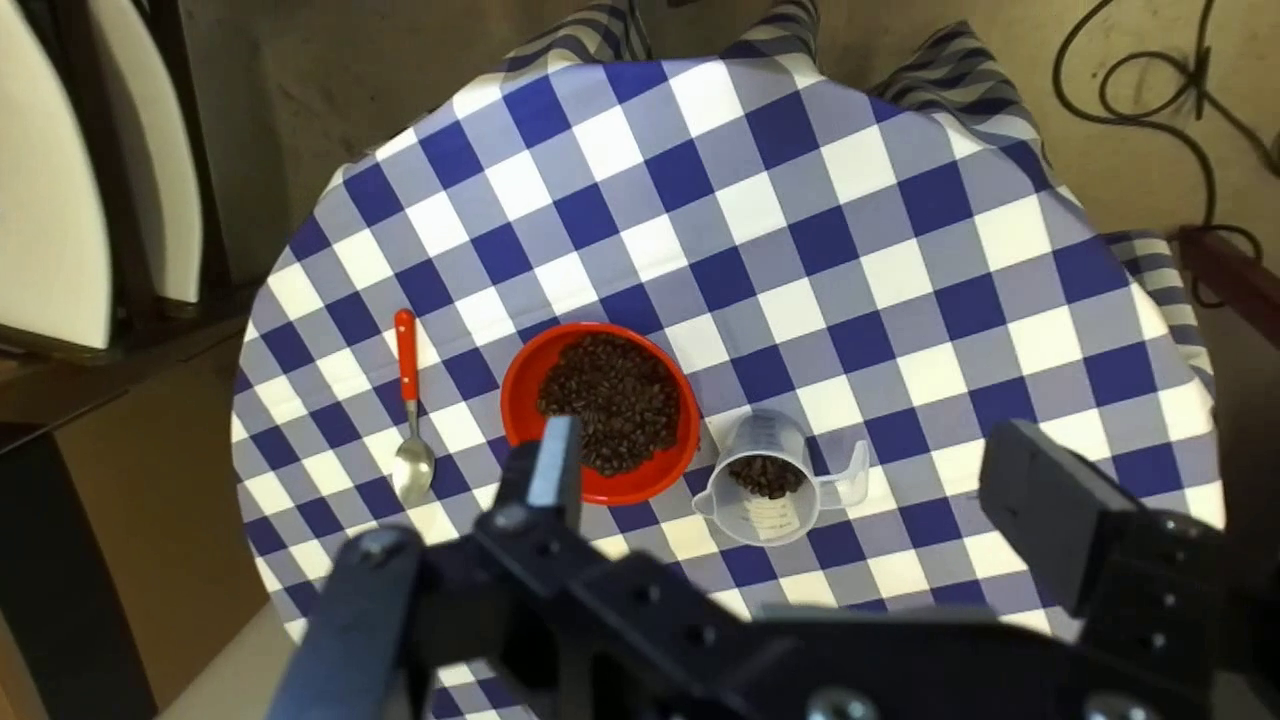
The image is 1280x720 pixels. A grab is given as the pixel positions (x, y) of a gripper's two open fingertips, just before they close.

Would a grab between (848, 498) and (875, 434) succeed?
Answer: No

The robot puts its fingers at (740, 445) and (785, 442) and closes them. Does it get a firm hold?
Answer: No

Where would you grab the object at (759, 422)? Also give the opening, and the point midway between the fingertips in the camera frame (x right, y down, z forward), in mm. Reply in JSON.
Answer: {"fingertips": [[787, 479], [794, 408]], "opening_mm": 61, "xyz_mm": [114, 64, 552]}

